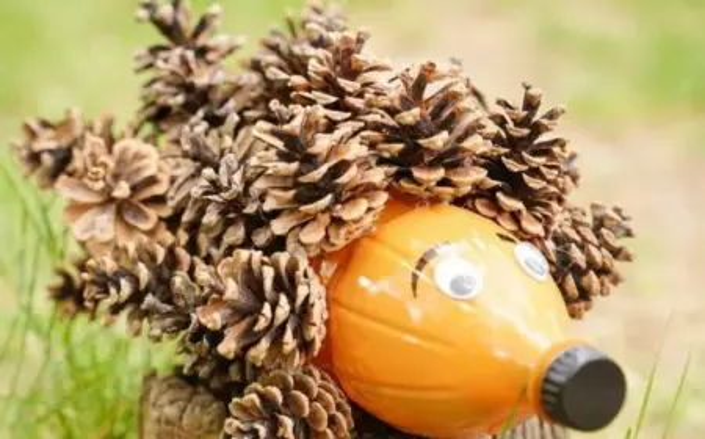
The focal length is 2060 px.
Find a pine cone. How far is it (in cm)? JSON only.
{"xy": [315, 181], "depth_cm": 80.3}
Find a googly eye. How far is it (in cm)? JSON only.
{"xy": [458, 278], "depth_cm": 80.4}
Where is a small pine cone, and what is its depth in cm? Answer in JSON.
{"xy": [525, 168], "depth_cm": 84.0}
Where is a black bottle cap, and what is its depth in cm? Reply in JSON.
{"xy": [583, 389], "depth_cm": 76.6}
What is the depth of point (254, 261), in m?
0.80
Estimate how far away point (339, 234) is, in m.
0.81
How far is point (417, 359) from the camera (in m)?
0.80
